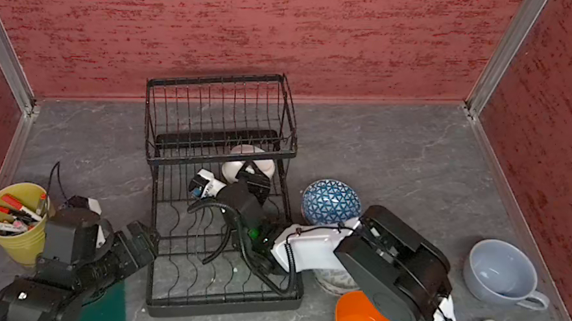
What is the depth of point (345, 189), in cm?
96.1
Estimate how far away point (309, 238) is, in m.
0.678
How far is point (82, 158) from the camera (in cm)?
112.0
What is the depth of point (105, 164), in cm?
110.9
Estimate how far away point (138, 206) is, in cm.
103.9
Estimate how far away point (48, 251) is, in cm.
58.2
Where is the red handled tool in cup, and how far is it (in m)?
(21, 214), 0.903 m
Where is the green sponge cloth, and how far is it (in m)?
(102, 312), 0.873 m
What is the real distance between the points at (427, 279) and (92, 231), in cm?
42.1
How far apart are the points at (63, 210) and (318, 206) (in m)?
0.539
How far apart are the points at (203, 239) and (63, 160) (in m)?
0.410
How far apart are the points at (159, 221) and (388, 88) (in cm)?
69.3
